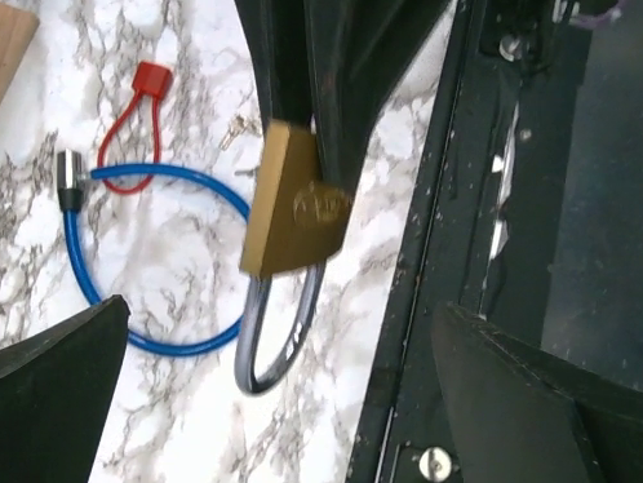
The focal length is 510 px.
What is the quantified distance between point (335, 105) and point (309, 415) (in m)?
0.381

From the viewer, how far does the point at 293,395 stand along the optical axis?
47.7 centimetres

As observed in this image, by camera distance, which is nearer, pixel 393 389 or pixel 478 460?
pixel 478 460

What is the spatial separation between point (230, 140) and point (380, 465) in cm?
35.3

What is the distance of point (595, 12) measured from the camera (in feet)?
1.839

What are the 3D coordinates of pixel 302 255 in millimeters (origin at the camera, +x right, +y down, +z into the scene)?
(-7, 5, 180)

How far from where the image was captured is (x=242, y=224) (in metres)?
0.507

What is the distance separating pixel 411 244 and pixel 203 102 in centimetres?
26.2

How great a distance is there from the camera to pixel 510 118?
1.756 feet

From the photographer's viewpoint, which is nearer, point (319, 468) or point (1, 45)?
point (319, 468)

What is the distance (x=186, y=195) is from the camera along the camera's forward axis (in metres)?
0.512

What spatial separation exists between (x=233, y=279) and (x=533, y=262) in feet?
0.977

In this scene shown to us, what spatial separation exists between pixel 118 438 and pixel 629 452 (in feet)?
1.610

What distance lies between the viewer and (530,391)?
0.289 feet

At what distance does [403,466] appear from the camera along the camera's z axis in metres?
0.468

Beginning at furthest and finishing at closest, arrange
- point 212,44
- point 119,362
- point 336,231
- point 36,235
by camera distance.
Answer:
point 212,44, point 36,235, point 336,231, point 119,362

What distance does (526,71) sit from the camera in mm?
543

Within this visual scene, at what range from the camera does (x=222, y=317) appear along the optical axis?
489 mm

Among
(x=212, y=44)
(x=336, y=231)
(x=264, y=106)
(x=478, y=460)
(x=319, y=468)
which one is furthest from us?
(x=212, y=44)

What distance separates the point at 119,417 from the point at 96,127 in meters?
0.297

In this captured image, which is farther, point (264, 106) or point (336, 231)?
point (336, 231)

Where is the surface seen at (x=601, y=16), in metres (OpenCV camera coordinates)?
(0.303, -0.244, 0.560)

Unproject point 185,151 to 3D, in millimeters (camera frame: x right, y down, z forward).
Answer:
(-141, -93, 521)
